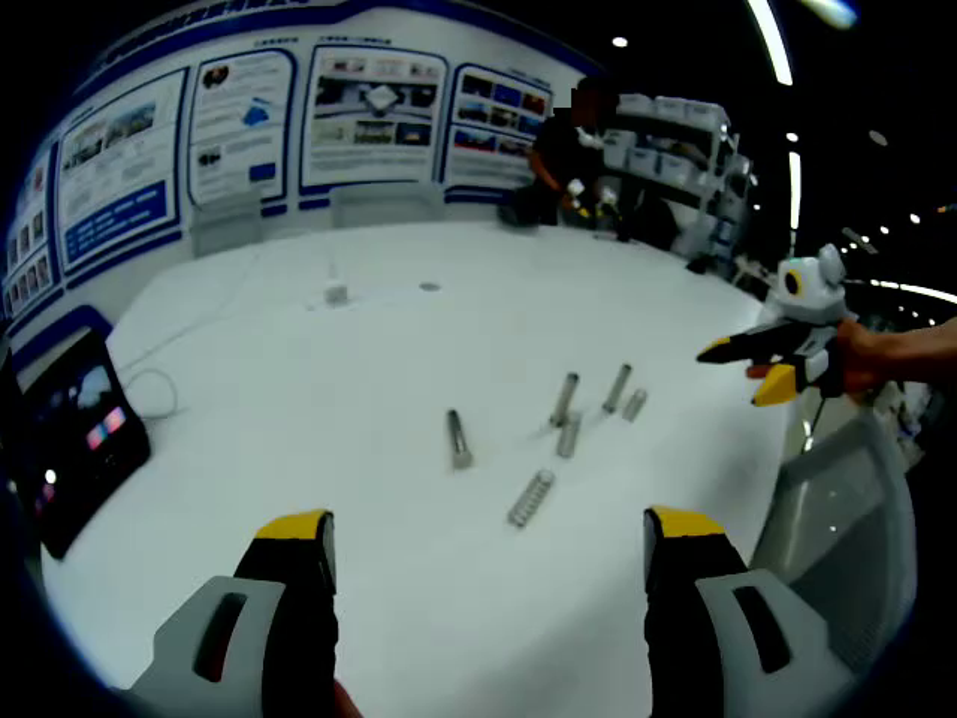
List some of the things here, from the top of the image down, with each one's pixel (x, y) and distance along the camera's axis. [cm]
- wall poster: [495, 118], 191.5 cm
- white storage bin: [618, 144], 207.4 cm
- white storage bin: [643, 162], 197.6 cm
- white storage bin: [675, 171], 178.3 cm
- grey plastic chair: [356, 205], 89.0 cm
- metal bolt: [610, 404], 32.2 cm
- metal bolt: [558, 416], 29.5 cm
- metal bolt: [462, 458], 25.2 cm
- metal spring: [527, 506], 22.1 cm

